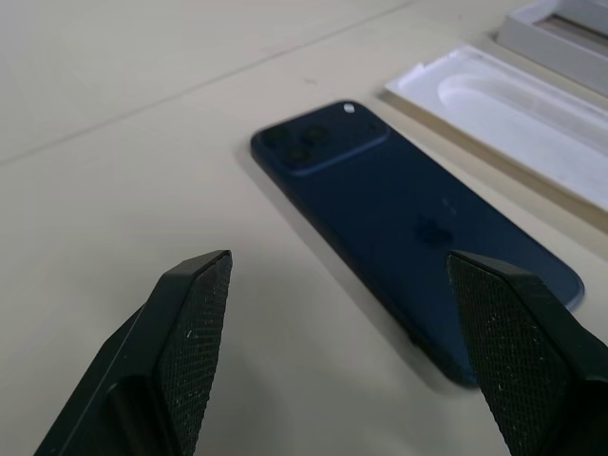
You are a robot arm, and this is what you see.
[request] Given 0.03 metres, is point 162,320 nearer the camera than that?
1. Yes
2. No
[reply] 2. No
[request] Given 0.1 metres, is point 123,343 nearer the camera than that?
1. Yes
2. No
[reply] 1. Yes
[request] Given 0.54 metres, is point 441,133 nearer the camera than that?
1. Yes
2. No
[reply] 1. Yes
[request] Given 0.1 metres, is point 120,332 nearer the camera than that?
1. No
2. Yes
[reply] 2. Yes
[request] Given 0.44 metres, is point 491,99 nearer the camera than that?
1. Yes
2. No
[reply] 1. Yes
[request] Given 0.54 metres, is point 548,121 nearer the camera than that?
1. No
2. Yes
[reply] 2. Yes
